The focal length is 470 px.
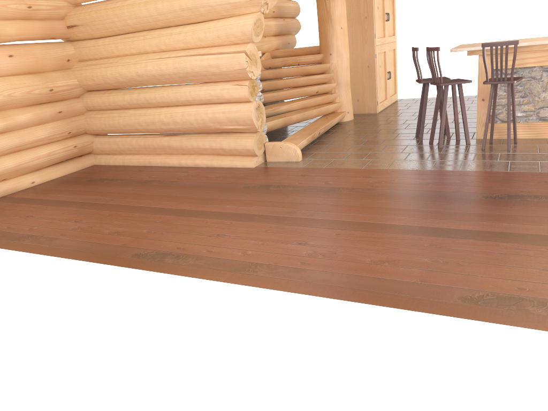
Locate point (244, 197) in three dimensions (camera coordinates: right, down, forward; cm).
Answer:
(-33, -9, 533)

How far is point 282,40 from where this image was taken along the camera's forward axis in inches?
379

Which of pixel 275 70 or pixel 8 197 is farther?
pixel 275 70

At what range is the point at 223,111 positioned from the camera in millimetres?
6486

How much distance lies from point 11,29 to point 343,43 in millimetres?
5504

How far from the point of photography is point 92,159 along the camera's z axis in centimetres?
791

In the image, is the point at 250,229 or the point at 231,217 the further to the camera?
the point at 231,217

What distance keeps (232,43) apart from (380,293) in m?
4.38

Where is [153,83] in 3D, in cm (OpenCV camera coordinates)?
(-175, -178, 690)

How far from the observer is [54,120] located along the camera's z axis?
7242 millimetres

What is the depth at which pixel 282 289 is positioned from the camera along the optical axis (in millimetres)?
3248

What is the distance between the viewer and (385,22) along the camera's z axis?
32.4 feet

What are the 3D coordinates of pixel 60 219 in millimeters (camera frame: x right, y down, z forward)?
(-2379, 152, 5293)

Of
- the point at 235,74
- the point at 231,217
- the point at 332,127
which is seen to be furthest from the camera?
the point at 332,127

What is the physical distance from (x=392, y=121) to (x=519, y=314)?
6.49 meters

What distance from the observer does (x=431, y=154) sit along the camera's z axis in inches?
244

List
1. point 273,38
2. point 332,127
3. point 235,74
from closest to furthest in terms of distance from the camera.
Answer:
point 235,74 → point 332,127 → point 273,38

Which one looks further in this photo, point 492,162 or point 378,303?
point 492,162

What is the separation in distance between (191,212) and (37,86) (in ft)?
11.8

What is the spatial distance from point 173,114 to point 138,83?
2.36ft

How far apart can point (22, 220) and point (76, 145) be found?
2.46 m

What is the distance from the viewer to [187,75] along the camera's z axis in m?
6.54

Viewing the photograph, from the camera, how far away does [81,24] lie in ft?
23.6
